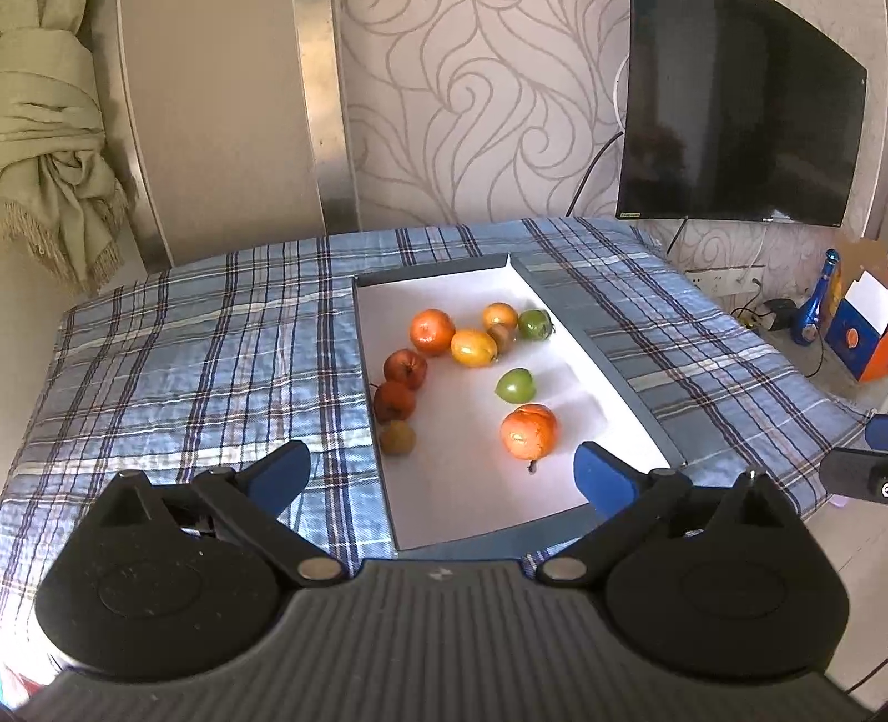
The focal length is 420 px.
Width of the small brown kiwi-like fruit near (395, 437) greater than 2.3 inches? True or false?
False

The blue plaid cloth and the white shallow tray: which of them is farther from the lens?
The blue plaid cloth

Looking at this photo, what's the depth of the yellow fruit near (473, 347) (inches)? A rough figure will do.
13 inches

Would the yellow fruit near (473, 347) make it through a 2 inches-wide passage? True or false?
True

